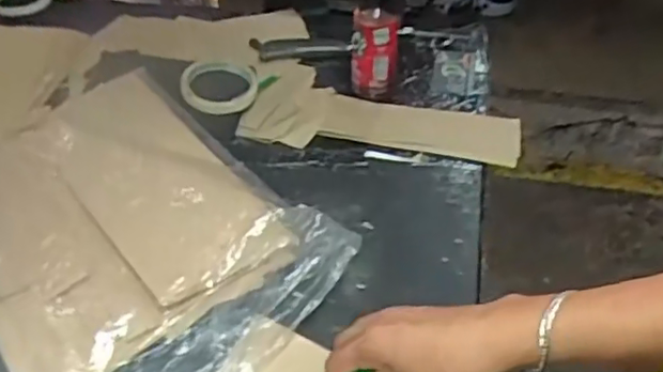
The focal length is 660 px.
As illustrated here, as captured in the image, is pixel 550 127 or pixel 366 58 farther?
pixel 550 127

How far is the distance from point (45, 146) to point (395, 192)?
40.1 cm

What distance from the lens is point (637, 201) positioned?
76.70 inches

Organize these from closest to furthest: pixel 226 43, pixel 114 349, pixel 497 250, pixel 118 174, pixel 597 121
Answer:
pixel 114 349 < pixel 118 174 < pixel 226 43 < pixel 497 250 < pixel 597 121

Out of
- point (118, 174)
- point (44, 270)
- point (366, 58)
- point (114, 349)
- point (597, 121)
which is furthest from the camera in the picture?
point (597, 121)

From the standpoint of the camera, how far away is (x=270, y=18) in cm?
101.6

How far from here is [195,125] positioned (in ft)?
2.567

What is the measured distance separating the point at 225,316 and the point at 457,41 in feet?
1.938

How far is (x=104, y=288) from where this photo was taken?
1.914 ft

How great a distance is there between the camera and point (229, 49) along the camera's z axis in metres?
0.975

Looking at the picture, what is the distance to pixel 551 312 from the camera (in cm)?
43.8

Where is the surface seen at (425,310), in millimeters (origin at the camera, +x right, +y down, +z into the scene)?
(70, 93, 498)

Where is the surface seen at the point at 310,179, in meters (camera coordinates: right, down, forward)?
(-0.023, -0.008, 0.736)

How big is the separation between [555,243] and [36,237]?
151.4 centimetres

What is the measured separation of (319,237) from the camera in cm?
57.9

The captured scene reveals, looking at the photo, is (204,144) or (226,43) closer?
(204,144)

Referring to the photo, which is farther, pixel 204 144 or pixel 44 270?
pixel 204 144

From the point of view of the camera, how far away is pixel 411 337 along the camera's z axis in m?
0.474

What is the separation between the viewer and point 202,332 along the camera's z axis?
1.867 ft

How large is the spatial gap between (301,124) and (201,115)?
0.121 metres

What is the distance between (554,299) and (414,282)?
20.3 cm

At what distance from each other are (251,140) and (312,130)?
0.076 m

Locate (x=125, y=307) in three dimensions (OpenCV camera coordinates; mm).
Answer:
(-173, 102, 558)
